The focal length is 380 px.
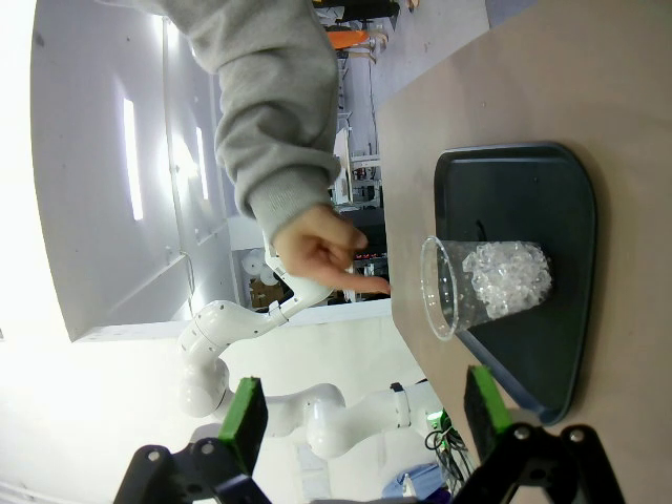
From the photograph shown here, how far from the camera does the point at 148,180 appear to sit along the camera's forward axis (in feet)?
10.431

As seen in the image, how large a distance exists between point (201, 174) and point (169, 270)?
5.489ft

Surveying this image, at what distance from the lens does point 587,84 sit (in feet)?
0.704

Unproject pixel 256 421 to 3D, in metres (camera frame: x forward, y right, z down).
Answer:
(0.124, -0.028, 0.056)

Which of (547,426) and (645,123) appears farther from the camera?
(547,426)

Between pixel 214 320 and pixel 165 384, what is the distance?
56.76 inches

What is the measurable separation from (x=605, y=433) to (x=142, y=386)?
224.5 centimetres

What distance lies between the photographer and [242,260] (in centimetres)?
616.5

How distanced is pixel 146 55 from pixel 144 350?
2.945 meters

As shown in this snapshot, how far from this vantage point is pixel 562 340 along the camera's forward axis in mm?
296

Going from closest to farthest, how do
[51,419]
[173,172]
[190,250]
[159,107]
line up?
[51,419]
[159,107]
[173,172]
[190,250]

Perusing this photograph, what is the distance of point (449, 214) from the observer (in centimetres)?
54.5

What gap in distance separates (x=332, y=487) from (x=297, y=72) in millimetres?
2542

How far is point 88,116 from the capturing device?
2.163 meters

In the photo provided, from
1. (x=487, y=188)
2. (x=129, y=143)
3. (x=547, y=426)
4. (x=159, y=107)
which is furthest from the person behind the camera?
(x=159, y=107)

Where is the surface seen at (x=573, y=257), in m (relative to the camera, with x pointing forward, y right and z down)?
(0.270, 0.198, -0.005)

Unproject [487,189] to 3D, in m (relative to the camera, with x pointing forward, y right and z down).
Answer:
(0.413, 0.178, -0.088)

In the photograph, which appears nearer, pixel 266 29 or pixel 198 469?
pixel 198 469

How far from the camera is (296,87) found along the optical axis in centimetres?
35.6

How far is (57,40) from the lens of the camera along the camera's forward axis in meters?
1.651

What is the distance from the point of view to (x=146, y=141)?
3129mm

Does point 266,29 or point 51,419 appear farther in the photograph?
point 51,419

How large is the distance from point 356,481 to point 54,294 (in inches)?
88.65
